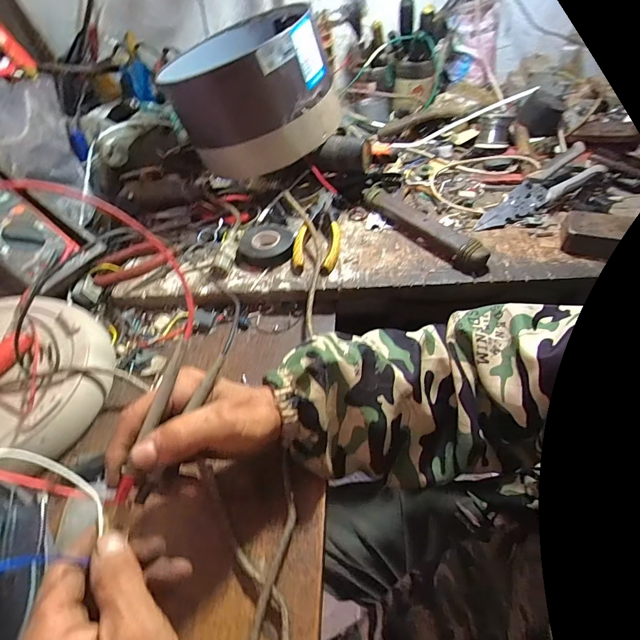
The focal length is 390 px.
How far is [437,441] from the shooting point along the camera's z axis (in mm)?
409

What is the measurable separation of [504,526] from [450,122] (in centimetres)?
65.1

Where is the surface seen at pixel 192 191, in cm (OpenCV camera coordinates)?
(-19.9, -20.0, 61.4)

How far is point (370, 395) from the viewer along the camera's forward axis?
36.0cm

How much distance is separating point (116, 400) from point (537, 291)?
49.8 cm

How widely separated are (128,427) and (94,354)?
0.20m

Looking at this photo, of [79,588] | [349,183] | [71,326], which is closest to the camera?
[79,588]

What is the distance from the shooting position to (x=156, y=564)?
10.03 inches

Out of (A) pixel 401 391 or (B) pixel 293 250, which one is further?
(B) pixel 293 250

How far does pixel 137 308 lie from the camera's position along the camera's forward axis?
0.52 m

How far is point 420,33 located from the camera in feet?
2.41

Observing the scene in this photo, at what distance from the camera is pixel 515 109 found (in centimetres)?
65.8

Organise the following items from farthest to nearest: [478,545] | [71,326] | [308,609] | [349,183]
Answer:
[349,183], [478,545], [71,326], [308,609]

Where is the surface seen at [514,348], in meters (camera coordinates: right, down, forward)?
(0.185, 0.027, 0.373)

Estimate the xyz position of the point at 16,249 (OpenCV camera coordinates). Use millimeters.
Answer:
(-384, -90, 498)

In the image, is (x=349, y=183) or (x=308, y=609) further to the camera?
(x=349, y=183)

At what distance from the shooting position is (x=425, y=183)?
2.054ft

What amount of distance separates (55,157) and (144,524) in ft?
1.77

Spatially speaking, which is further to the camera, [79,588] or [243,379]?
[243,379]

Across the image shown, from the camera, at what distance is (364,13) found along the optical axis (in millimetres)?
755

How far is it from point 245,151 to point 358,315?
267 millimetres

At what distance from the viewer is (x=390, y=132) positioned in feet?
2.40
